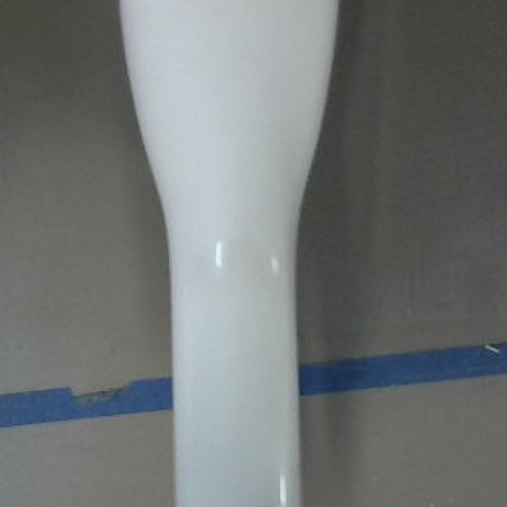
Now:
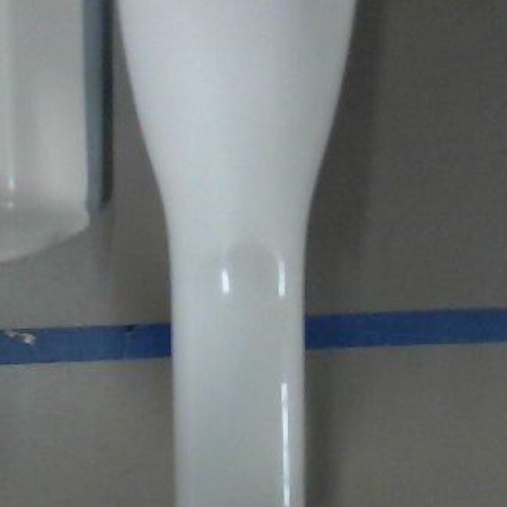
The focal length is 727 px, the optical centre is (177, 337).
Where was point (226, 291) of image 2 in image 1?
moved
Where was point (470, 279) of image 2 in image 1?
out of view
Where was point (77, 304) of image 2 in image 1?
out of view
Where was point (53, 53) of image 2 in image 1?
out of view
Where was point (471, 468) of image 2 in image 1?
out of view
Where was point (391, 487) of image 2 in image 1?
out of view
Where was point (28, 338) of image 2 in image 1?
out of view
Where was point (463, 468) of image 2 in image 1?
out of view
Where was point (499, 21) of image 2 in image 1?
out of view
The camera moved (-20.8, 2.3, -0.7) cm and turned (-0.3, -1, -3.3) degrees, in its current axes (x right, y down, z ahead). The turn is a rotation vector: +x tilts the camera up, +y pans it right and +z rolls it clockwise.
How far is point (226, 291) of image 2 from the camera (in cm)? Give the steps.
In image 1: it moved, so can't triangulate
Depth ≈ 11.6 cm
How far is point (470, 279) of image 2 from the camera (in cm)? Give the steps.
In image 1: out of view, so can't triangulate
Depth ≈ 19.8 cm
